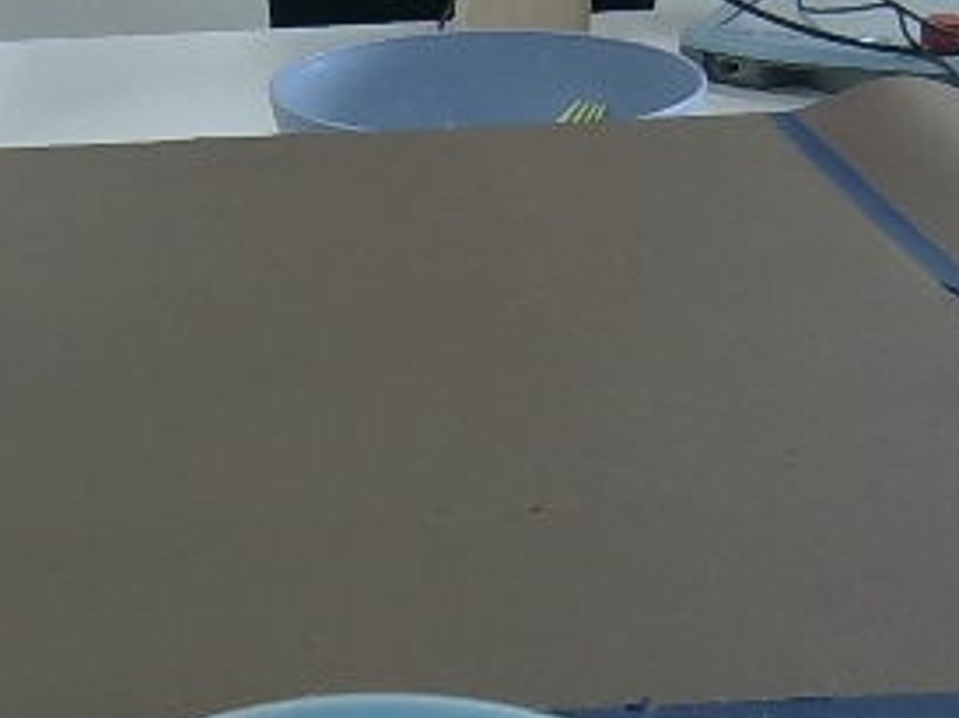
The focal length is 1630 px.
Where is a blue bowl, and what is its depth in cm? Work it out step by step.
Location: (460, 78)
Edge pixels: (270, 87), (697, 67)
Span in the image = √((697 − 270)² + (87 − 67)²) = 427 px
Physical span ≈ 19.5 cm
Distance from the camera = focal length × physical span / span in the image = 1630 × 19.5 / 427 = 74.4 cm
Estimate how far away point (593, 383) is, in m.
0.430
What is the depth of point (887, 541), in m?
0.353
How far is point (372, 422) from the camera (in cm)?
41.7
